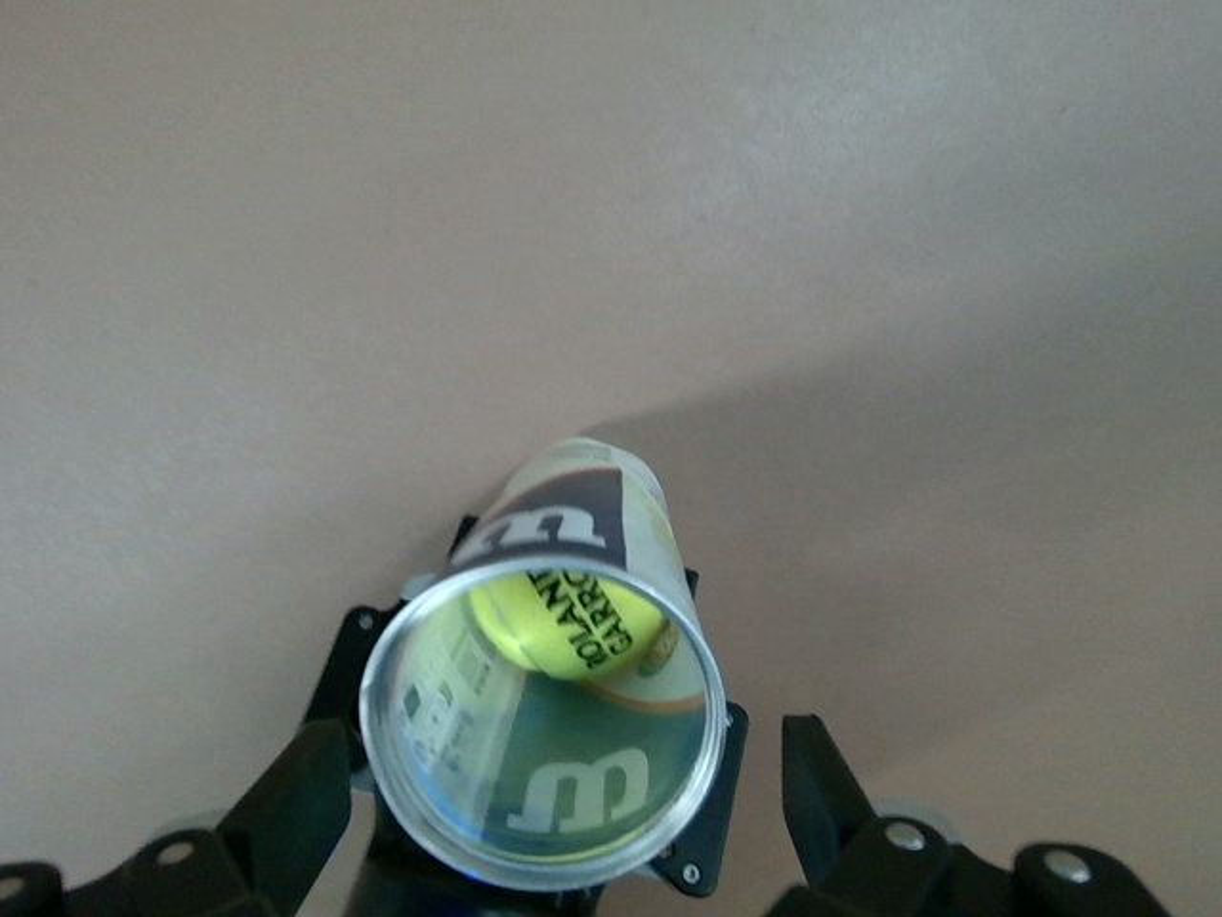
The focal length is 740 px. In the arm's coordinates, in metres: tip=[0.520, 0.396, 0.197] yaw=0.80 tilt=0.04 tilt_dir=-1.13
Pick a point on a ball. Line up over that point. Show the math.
Ball: pixel (568, 623)
Going straight down, the gripper lands at: (577, 655)
Offset right in the picture ~ -0.003 m
Offset up in the picture ~ 0.009 m
Picture right, in the arm's axes = (cos(yaw), sin(yaw)) = (cos(0.80), sin(0.80)) = (0.697, 0.717)
Picture up, in the arm's axes = (-sin(yaw), cos(yaw)) = (-0.717, 0.697)
Move = offset right * picture right + offset up * picture up = -0.003 * (0.697, 0.717) + 0.009 * (-0.717, 0.697) = (-0.009, 0.004) m
Goal = tip + move = (0.520, 0.396) + (-0.009, 0.004) = (0.511, 0.400) m
Distance to move = sqrt((-0.009)**2 + 0.004**2) = 0.010 m
Lined up already (within 0.02 m)? 0.010 < 0.02, so yes
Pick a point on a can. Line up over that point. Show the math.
Can: pixel (545, 765)
Going straight down, the gripper lands at: (577, 655)
Offset right in the picture ~ -0.007 m
Offset up in the picture ~ -0.018 m
Picture right, in the arm's axes = (cos(yaw), sin(yaw)) = (cos(0.80), sin(0.80)) = (0.697, 0.717)
Picture up, in the arm's axes = (-sin(yaw), cos(yaw)) = (-0.717, 0.697)
Move = offset right * picture right + offset up * picture up = -0.007 * (0.697, 0.717) + (-0.018) * (-0.717, 0.697) = (0.008, -0.018) m
Goal = tip + move = (0.520, 0.396) + (0.008, -0.018) = (0.528, 0.378) m
Distance to move = sqrt(0.008**2 + (-0.018)**2) = 0.01970 m
Lined up already (within 0.02 m)? 0.01970 < 0.02, so yes
